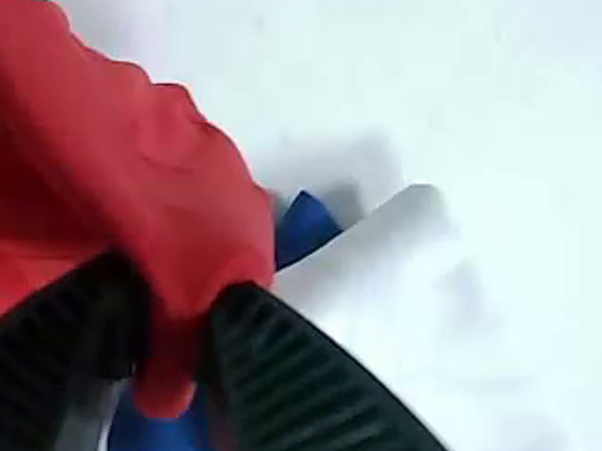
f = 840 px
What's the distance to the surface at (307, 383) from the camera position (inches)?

Roughly 4.1 in.

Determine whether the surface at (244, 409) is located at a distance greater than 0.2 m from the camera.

No.

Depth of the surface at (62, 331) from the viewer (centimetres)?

11.1 cm, roughly.

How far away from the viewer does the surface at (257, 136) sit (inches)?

Its depth is about 12.7 in.

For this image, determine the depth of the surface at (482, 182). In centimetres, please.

Estimated at 37.2 cm.

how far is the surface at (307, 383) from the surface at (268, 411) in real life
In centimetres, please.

Roughly 0.7 cm.

